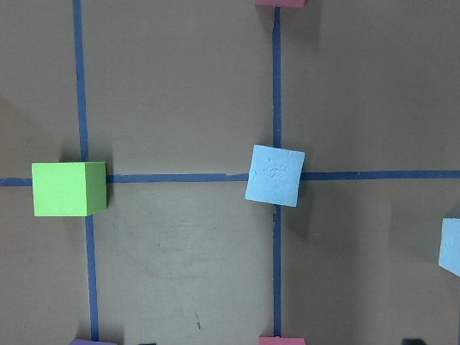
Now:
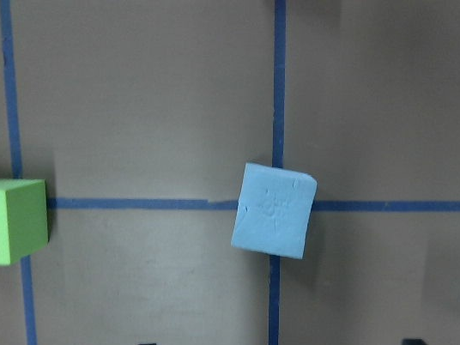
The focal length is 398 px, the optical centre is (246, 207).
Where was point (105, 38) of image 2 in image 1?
[150, 57]
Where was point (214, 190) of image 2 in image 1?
[231, 165]
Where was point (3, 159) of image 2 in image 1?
[74, 147]
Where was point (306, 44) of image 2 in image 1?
[295, 58]
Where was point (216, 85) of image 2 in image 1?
[231, 89]
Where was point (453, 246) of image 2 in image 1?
[409, 204]
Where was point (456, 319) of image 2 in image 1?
[415, 260]
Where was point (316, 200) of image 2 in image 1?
[305, 170]
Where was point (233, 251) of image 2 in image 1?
[246, 211]
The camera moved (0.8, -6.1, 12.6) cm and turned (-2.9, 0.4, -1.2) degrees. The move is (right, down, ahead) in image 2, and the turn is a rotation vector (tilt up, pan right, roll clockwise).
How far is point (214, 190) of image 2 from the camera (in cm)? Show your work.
Same point in image 1: (231, 165)
Lens distortion: small
With the camera's turn undone = (231, 165) rotated by (2.9, -0.4, 1.2) degrees = (229, 144)
Parallax in y = 144 - 190 = -46 px
Pixels from centre = 144 - 207 = -63 px
Depth = (focal length * move down - pixels from centre * move ahead) / parallax = (398 * (-6.1) - (-63) * 12.6) / (-46) = (-2427.8 - (-793.8)) / (-46) = -1634 / (-46) = 35.5 cm
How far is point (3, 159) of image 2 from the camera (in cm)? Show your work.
Same point in image 1: (74, 147)
Lens distortion: small
With the camera's turn undone = (74, 147) rotated by (2.9, -0.4, 1.2) degrees = (71, 122)
Parallax in x = 71 - 3 = 68 px
Pixels from centre = 71 - 246 = -175 px
Depth = (focal length * move right - pixels from centre * move ahead) / parallax = (398 * 0.8 - (-175) * 12.6) / 68 = (318.4 - (-2205)) / 68 = 2523.4 / 68 = 37.1 cm
